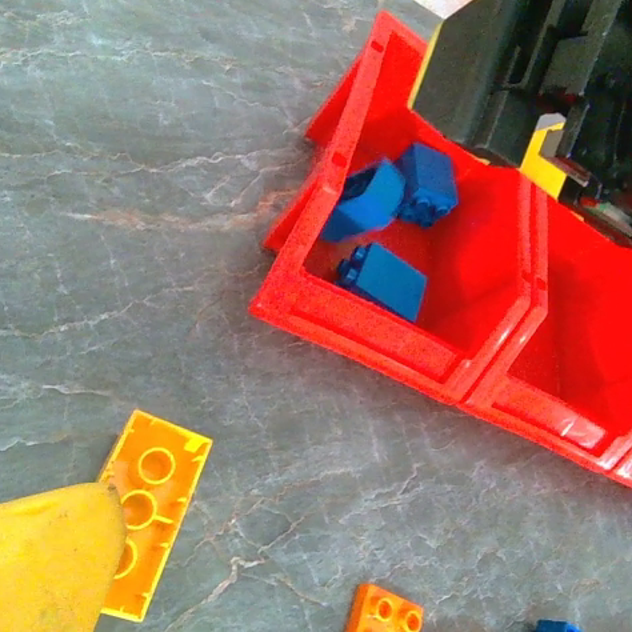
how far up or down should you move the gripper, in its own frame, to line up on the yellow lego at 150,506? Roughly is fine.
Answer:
7 centimeters down.
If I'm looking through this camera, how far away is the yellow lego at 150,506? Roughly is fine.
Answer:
19 centimeters.
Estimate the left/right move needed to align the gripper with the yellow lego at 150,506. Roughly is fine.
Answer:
8 centimeters left.
